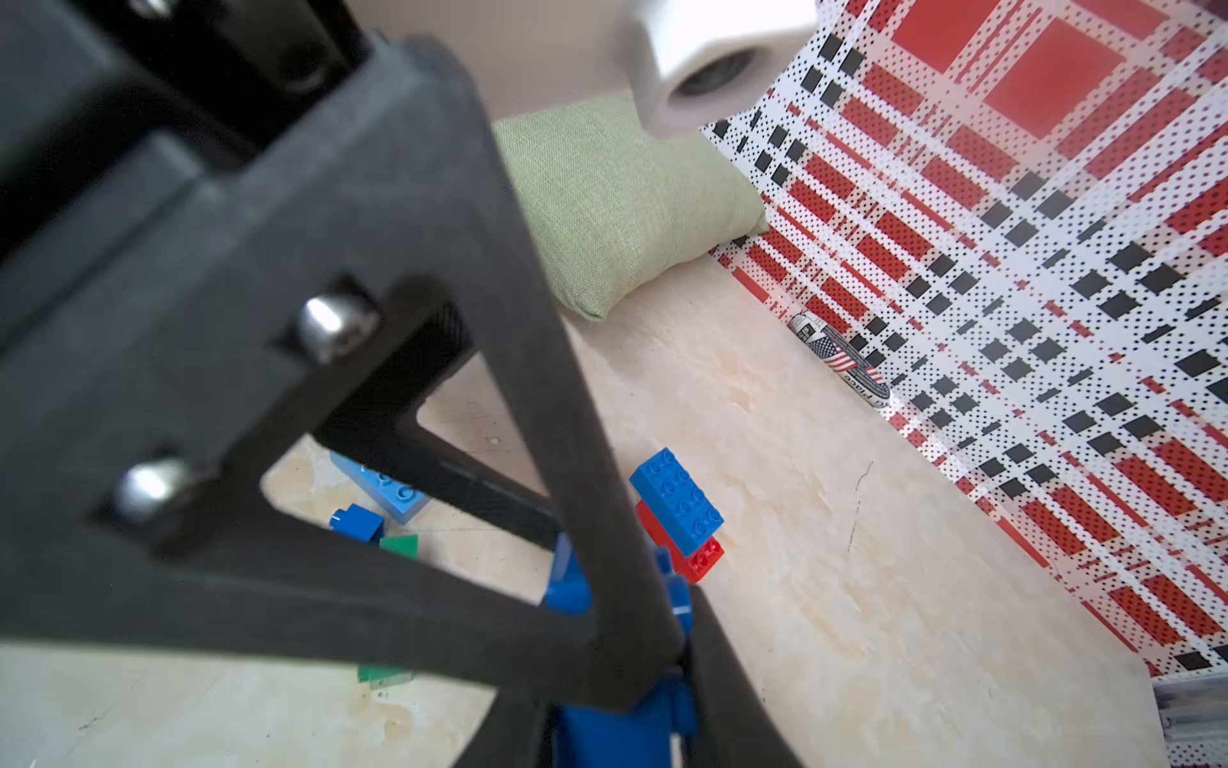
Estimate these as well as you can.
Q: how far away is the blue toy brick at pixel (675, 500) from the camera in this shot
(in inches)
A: 11.9 in
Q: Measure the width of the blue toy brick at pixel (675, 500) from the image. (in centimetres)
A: 3.7 cm
